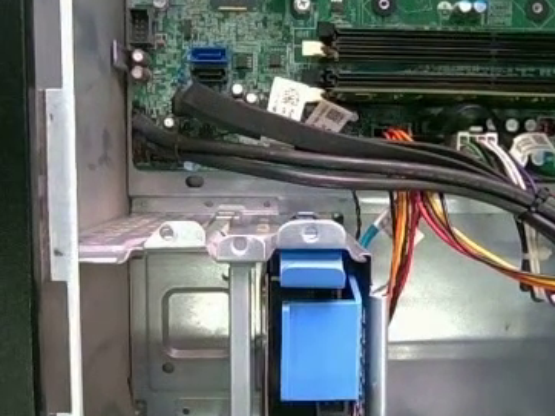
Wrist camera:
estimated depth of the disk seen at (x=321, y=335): 16 centimeters.
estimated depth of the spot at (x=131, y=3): 28 centimeters.
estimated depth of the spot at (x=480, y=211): 31 centimeters.
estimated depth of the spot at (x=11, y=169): 14 centimeters.
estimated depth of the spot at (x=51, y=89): 14 centimeters.
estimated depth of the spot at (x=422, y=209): 23 centimeters.
